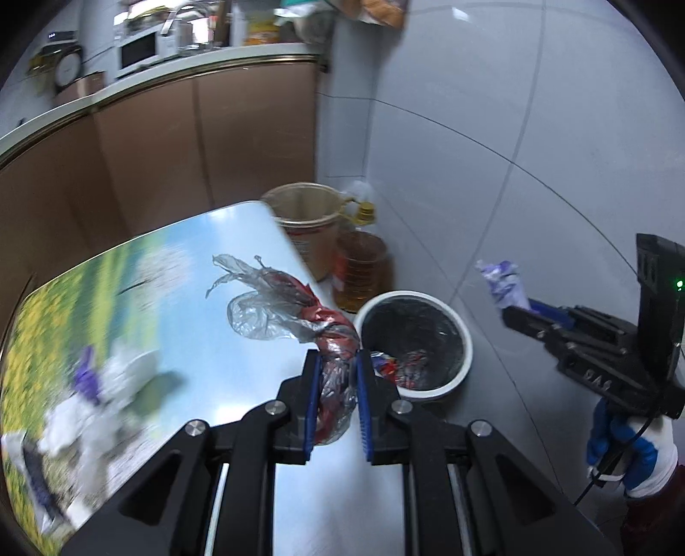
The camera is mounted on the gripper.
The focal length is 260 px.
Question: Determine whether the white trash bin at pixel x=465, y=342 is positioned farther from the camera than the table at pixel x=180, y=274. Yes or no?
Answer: yes

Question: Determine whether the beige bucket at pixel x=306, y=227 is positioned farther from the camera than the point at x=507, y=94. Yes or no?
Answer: yes

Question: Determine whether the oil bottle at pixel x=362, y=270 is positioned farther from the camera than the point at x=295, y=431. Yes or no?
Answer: yes

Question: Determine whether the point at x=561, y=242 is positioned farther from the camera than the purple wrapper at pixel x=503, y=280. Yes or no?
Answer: yes

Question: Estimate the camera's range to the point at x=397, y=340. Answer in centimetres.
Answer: 63.8 centimetres

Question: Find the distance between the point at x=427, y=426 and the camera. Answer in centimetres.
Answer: 6.6 centimetres

